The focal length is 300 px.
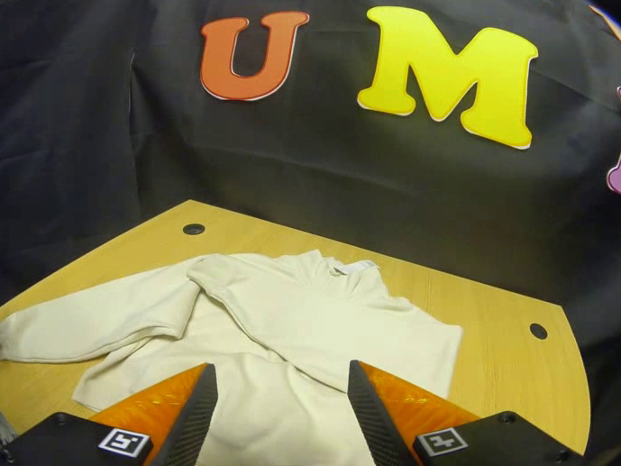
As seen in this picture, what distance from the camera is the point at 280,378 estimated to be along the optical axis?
11.98 inches

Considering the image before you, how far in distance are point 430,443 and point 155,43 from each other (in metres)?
1.043

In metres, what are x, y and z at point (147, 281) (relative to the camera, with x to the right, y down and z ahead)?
(-0.281, 0.094, 0.439)

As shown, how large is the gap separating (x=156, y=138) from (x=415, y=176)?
76.1 cm

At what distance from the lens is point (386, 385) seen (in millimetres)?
114

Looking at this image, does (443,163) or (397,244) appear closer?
(443,163)

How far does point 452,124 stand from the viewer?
1.622 feet

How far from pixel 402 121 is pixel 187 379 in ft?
1.952

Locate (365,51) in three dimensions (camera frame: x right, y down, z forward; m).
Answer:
(0.125, -0.431, 0.489)

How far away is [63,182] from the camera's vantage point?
2.178 feet

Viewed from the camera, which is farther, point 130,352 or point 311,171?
point 311,171

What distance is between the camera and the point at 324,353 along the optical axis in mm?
380

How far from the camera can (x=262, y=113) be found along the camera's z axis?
2.083ft

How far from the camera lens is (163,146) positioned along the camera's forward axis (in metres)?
0.788

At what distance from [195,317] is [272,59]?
64.4 centimetres

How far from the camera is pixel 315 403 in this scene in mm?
284

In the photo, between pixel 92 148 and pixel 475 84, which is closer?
pixel 475 84

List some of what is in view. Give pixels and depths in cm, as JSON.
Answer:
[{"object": "wooden tabletop", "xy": [508, 368], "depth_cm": 36.3}, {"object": "cream long-sleeved garment", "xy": [283, 368], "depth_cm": 32.6}]
